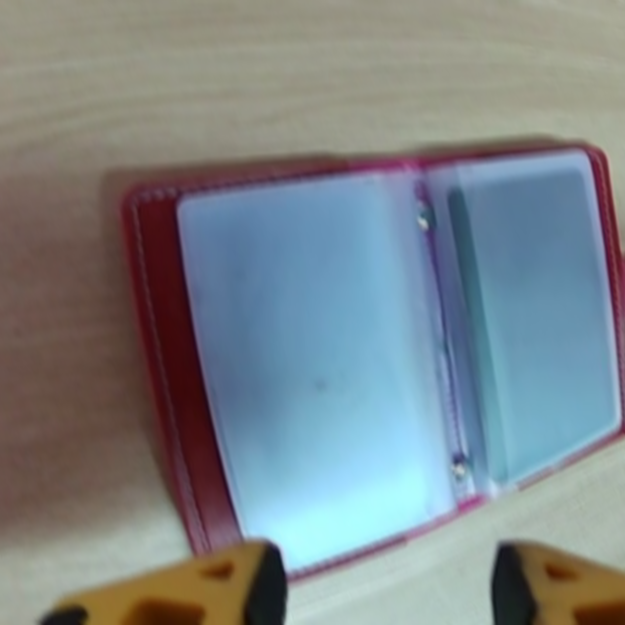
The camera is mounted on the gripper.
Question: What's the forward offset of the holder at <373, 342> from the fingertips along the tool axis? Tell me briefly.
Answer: Approximately 6.4 centimeters.

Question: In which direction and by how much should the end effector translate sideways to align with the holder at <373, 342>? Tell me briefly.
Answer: Roughly 0.3 centimeters to the left for the holder at <373, 342>.

